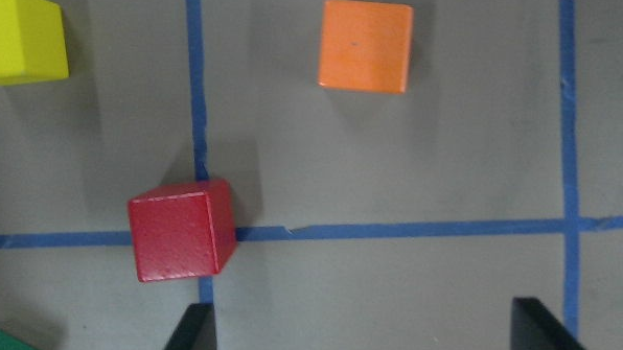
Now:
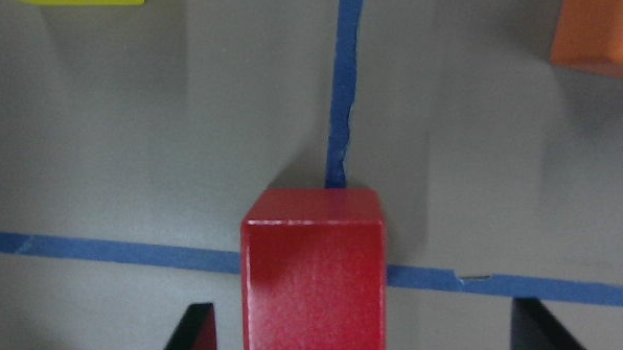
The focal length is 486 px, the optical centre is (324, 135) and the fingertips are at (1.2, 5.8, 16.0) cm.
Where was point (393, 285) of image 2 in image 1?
[245, 239]
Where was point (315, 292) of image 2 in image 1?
[173, 237]
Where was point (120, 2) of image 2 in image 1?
[54, 78]
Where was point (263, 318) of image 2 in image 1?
[143, 256]
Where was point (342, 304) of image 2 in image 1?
[189, 242]
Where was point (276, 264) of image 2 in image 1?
[148, 224]
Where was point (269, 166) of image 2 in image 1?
[158, 172]
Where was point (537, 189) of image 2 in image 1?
[329, 167]
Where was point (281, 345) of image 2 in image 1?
[156, 271]
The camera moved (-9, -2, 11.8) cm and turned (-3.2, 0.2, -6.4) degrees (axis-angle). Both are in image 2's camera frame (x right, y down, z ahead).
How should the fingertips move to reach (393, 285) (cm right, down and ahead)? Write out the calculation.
In image 1: (245, 239)
Lens distortion: small
Corrected for the turn = (245, 239) rotated by (3.2, -0.2, 6.4) degrees = (235, 202)
Disparity in x = 235 - 393 = -158 px
Pixels from centre = 235 - 324 = -89 px
Depth = (focal length * move right - pixels from centre * move ahead) / disparity = (486 * (-9) - (-89) * 11.8) / (-158) = (-4374 - (-1050.2)) / (-158) = -3323.8 / (-158) = 21.0 cm
Right of the camera = (x - centre x) * depth / focal length = (393 - 324) * 21.0 / 486 = 3.0 cm
Down from the camera = (y - centre y) * depth / focal length = (285 - 135) * 21.0 / 486 = 6.5 cm
Offset = (right, down, depth) - fingertips = (3.0, 6.5, 21.0) - (1.2, 5.8, 16.0) = (1.8, 0.7, 5.0) cm
If I closed now, would that point be between the fingertips? no
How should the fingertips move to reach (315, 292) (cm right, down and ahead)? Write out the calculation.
In image 1: (173, 237)
Lens distortion: small
Corrected for the turn = (173, 237) rotated by (3.2, -0.2, 6.4) degrees = (164, 192)
Disparity in x = 164 - 315 = -151 px
Pixels from centre = 164 - 324 = -160 px
Depth = (focal length * move right - pixels from centre * move ahead) / disparity = (486 * (-9) - (-160) * 11.8) / (-151) = (-4374 - (-1888)) / (-151) = -2486 / (-151) = 16.5 cm
Right of the camera = (x - centre x) * depth / focal length = (315 - 324) * 16.5 / 486 = -0.3 cm
Down from the camera = (y - centre y) * depth / focal length = (292 - 135) * 16.5 / 486 = 5.3 cm
Offset = (right, down, depth) - fingertips = (-0.3, 5.3, 16.5) - (1.2, 5.8, 16.0) = (-1.5, -0.5, 0.5) cm
If I closed now, would that point be between the fingertips? yes
